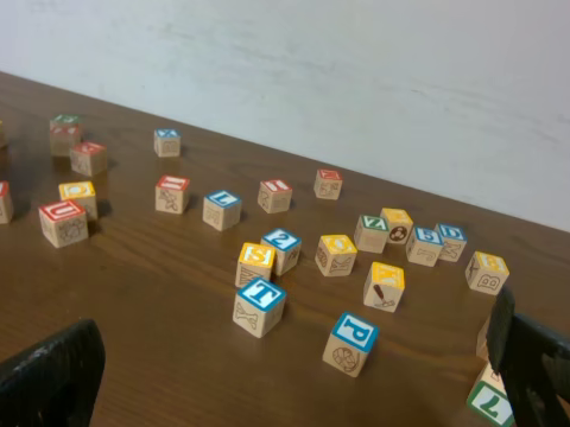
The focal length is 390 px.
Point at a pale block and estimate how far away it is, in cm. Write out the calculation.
Pixel: (261, 297)
Edge pixels: (246, 329), (270, 283)
Apparent size = sqrt((270 - 246)^2 + (329 - 283)^2) = 52 px
Real size: about 4.1 cm
Depth = focal length * real size / apparent size = 390 * 4.1 / 52 = 30.7 cm
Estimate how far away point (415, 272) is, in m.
0.422
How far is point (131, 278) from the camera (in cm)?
33.6
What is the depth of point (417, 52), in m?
0.526
